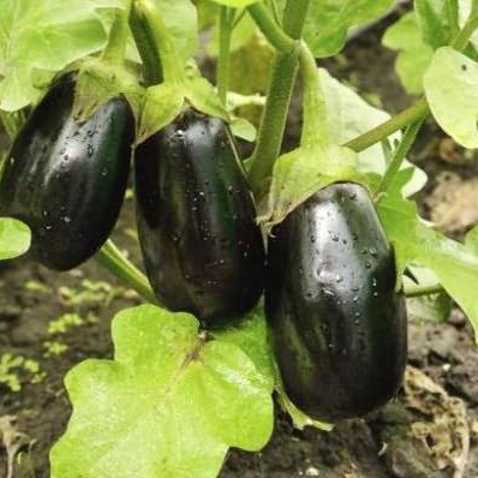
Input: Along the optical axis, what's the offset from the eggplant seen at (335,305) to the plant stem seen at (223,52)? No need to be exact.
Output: Roughly 8 inches
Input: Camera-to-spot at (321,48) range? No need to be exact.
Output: Roughly 44 inches
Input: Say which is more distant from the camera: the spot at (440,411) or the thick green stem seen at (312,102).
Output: The spot at (440,411)
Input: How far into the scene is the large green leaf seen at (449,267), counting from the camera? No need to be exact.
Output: Roughly 39 inches
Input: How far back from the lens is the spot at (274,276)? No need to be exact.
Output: Roughly 40 inches
